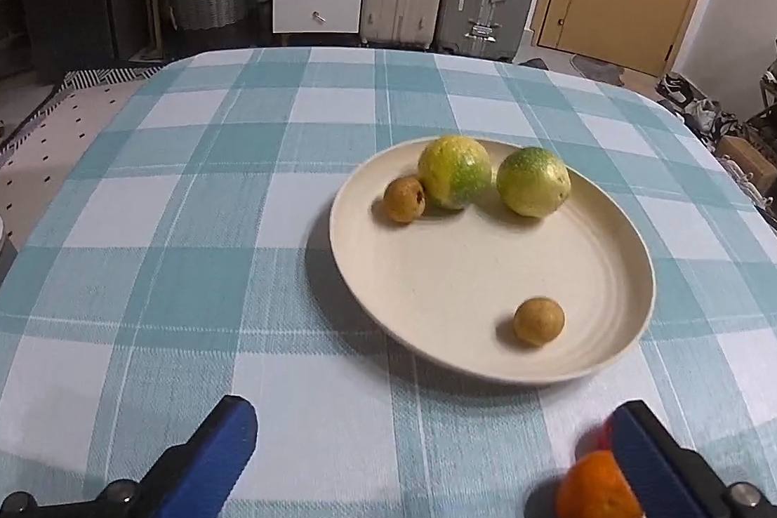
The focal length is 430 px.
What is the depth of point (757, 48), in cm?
145.8
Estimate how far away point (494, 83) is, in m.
0.46
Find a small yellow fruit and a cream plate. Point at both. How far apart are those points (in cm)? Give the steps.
Small yellow fruit: at (540, 319), depth: about 20.9 cm
Cream plate: at (446, 281), depth: about 24.5 cm
Gap in the image plane: about 4.9 cm
Depth gap = 24.5 - 20.9 = 3.6 cm
Total distance = sqrt(gap in the image plane^2 + depth gap^2) = sqrt(4.9^2 + 3.6^2) = 6.1 cm
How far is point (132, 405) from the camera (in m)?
0.17
